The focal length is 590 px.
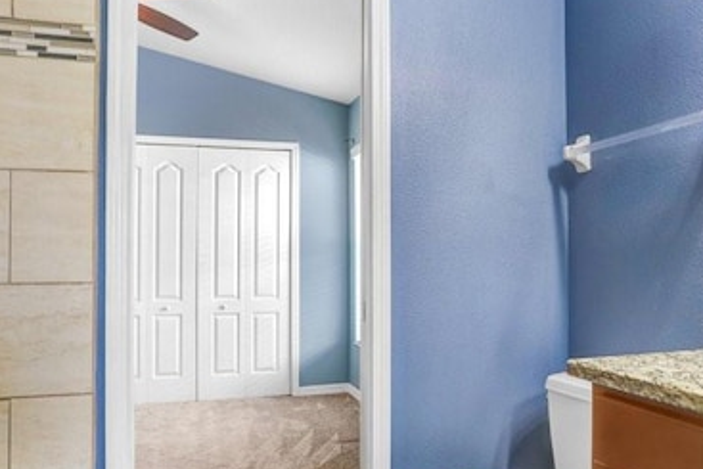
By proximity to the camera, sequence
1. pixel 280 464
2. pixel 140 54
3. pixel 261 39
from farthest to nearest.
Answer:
pixel 140 54
pixel 261 39
pixel 280 464

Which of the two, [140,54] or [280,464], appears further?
[140,54]

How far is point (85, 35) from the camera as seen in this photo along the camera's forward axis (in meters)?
1.74

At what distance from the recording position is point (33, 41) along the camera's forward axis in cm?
172

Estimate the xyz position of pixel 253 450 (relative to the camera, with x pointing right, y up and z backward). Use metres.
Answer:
(-0.55, -1.26, -3.44)

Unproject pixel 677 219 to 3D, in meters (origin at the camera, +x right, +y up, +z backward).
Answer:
(0.93, 0.04, -1.59)

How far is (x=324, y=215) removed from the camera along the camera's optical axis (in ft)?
16.7

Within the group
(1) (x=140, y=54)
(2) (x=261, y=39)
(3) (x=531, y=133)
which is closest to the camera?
(3) (x=531, y=133)

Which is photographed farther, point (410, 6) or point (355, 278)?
point (355, 278)

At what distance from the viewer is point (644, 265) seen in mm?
1711

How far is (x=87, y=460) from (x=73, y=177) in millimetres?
784

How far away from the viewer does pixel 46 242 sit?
66.8 inches

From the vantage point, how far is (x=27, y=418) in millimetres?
1667

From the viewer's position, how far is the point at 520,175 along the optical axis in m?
2.06

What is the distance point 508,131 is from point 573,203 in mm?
351

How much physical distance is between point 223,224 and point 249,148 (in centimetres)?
66

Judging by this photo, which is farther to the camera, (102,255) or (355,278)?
(355,278)

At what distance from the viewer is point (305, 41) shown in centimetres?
399

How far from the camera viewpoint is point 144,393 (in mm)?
4691

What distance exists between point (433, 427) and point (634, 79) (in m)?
1.30

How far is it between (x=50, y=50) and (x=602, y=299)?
181 centimetres

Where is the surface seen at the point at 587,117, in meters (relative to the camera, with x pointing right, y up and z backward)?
(0.82, 0.41, -2.00)

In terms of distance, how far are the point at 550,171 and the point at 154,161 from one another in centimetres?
353
